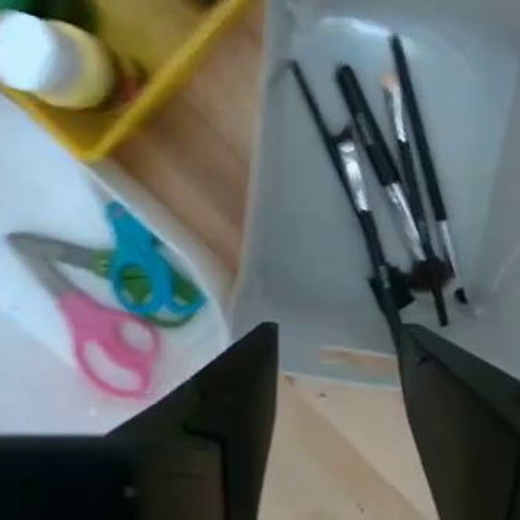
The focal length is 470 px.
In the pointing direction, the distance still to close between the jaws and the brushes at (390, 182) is 16.5 centimeters.
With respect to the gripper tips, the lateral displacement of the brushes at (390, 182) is 4.1 centimeters right.
